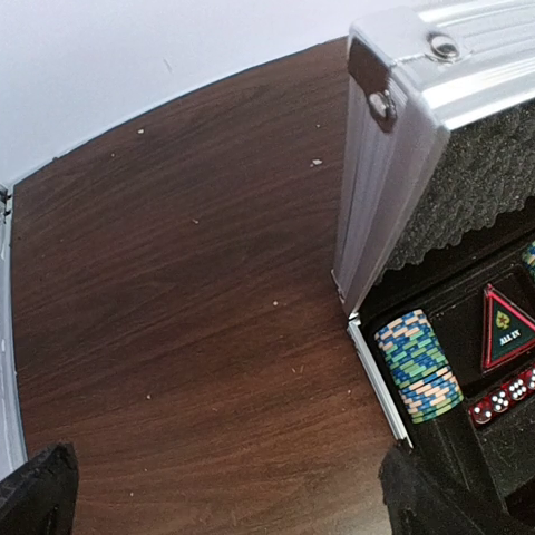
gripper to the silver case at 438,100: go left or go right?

My answer: right.

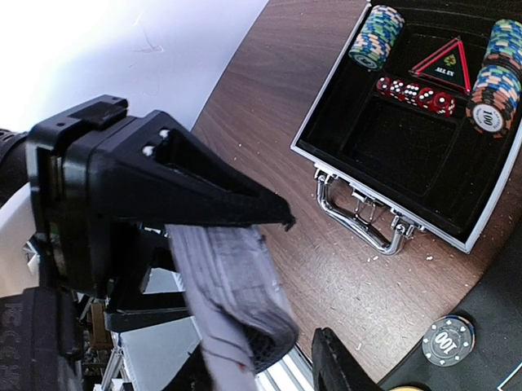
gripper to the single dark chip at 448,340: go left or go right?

My answer: right.

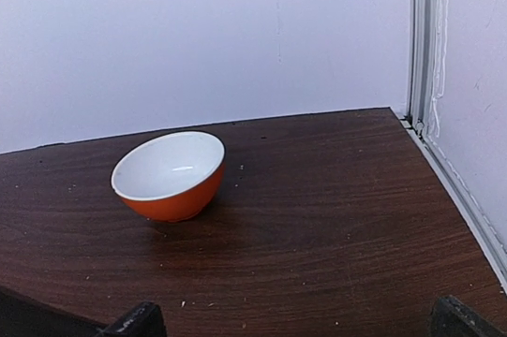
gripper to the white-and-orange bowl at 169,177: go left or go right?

My answer: left.

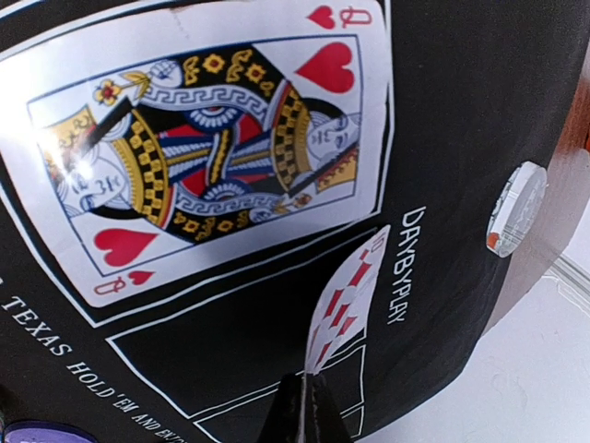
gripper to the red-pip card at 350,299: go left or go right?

My answer: right.

